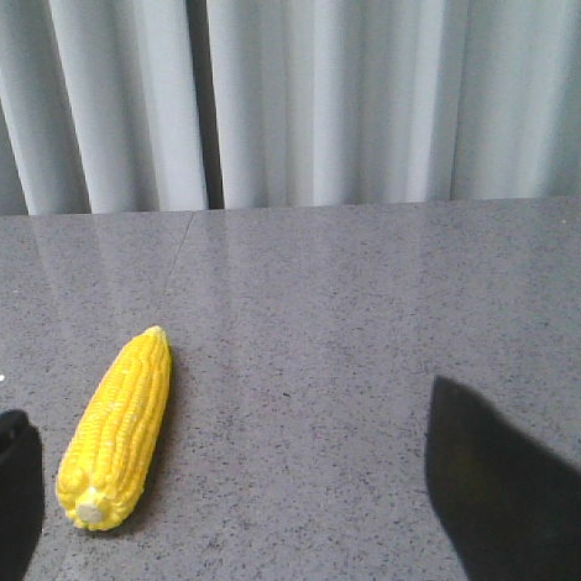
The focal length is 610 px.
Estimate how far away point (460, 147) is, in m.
0.735
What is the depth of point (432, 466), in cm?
11.7
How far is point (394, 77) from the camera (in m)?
0.698
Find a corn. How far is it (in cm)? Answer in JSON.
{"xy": [104, 462], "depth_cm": 34.2}
